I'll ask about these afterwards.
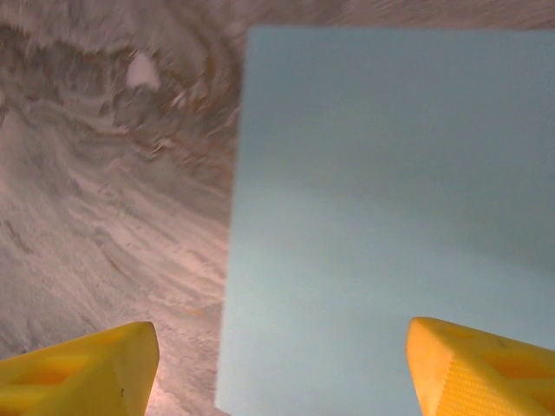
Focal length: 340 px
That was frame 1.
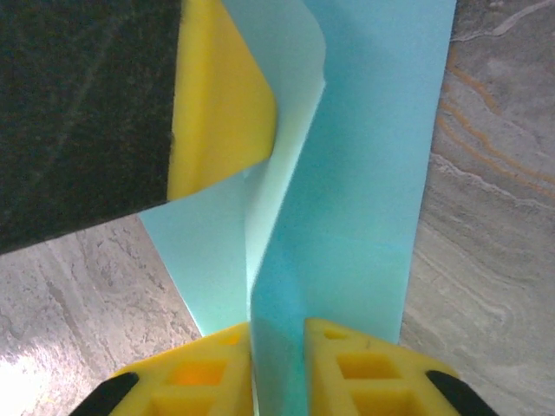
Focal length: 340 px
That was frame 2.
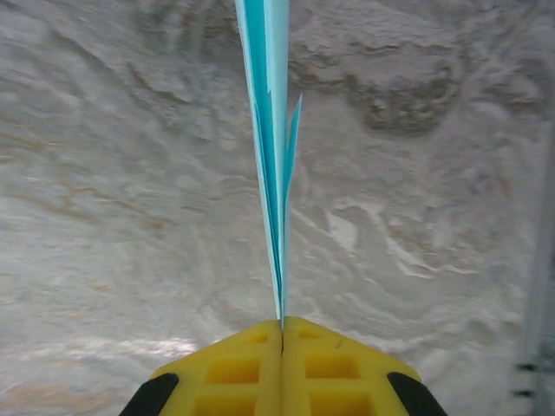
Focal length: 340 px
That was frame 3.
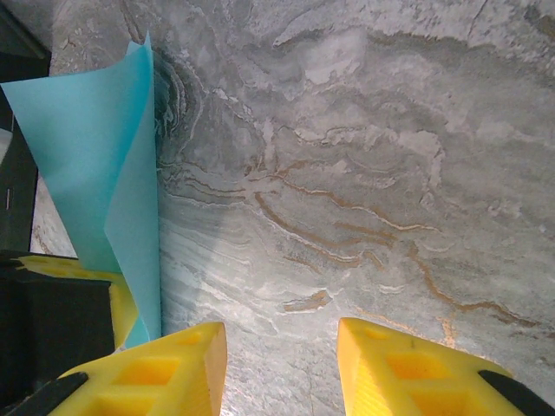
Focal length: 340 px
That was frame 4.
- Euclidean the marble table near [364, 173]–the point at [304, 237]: 0.035 meters
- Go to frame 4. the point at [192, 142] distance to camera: 0.168 meters
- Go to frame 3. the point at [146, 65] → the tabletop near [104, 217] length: 0.095 meters
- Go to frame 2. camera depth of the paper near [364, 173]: 0.091 meters
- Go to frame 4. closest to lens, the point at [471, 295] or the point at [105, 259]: the point at [471, 295]
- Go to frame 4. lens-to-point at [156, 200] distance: 0.189 meters
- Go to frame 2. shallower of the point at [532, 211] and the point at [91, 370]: the point at [532, 211]
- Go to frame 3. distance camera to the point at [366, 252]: 0.271 meters
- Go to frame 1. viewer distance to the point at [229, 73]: 0.148 meters
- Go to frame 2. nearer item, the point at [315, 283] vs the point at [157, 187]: the point at [157, 187]
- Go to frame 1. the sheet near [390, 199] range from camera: 0.129 meters
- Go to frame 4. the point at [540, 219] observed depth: 0.087 meters
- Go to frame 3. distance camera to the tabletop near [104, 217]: 0.200 meters
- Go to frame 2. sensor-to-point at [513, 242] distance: 0.080 meters
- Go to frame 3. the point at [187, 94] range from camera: 0.214 meters
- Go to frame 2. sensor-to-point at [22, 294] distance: 0.146 meters
